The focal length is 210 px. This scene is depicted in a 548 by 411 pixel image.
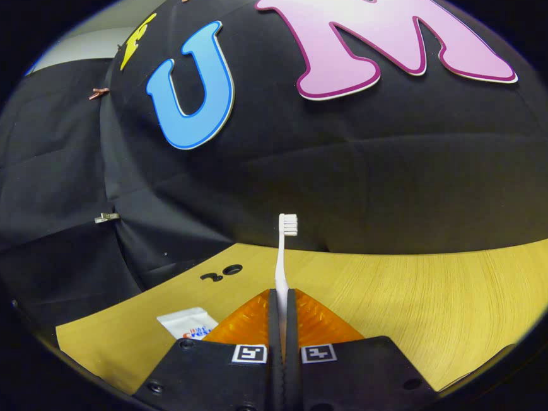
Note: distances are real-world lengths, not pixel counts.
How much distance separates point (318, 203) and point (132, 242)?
761 millimetres

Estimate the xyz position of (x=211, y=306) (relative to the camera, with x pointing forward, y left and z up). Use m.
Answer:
(0.319, 0.114, -0.210)

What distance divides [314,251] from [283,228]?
0.290 metres

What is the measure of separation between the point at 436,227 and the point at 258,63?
419 millimetres

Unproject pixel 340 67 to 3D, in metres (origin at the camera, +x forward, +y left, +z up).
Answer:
(0.202, -0.089, 0.209)

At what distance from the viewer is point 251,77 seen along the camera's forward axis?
0.902 feet

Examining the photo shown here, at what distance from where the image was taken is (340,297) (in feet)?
0.893

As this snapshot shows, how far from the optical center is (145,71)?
0.371m

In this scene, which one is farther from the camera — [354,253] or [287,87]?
[354,253]

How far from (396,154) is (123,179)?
86.2cm

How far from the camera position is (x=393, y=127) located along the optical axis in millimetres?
218

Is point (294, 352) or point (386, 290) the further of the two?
point (386, 290)

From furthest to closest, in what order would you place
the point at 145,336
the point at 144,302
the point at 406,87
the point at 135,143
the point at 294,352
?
1. the point at 135,143
2. the point at 144,302
3. the point at 145,336
4. the point at 406,87
5. the point at 294,352

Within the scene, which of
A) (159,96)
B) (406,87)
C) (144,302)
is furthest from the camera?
(159,96)

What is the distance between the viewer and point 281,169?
1.170 ft

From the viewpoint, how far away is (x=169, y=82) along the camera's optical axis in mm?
356

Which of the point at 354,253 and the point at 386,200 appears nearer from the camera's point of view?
the point at 386,200

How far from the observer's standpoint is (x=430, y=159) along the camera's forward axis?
21.0 cm

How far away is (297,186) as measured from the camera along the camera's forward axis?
0.360 metres

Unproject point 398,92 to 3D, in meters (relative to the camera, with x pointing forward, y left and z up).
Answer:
(0.185, -0.161, 0.163)

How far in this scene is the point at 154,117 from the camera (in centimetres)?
44.9

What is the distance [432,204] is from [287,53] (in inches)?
13.43

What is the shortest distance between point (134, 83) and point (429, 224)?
0.864 meters
